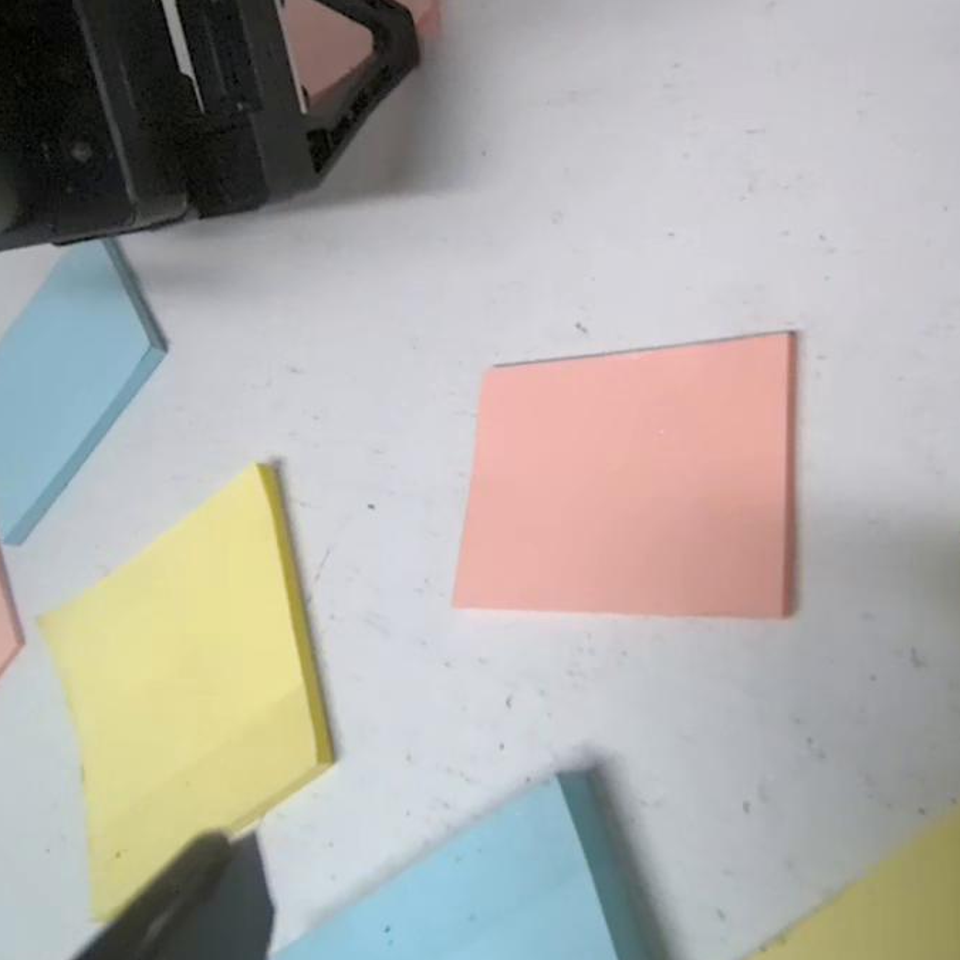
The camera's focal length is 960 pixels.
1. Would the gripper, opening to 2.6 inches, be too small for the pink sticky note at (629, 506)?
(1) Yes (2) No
(2) No
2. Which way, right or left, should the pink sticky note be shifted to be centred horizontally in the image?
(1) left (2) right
(1) left
